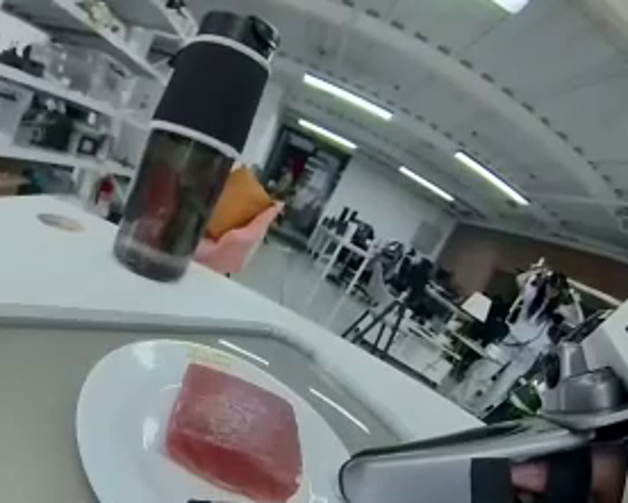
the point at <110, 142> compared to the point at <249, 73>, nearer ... the point at <249, 73>
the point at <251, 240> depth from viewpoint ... 2.24 m
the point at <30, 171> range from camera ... 1.73 m
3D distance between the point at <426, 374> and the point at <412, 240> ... 2.82 m
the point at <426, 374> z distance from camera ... 3.64 m
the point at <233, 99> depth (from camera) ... 0.29 m
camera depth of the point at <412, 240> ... 6.06 m
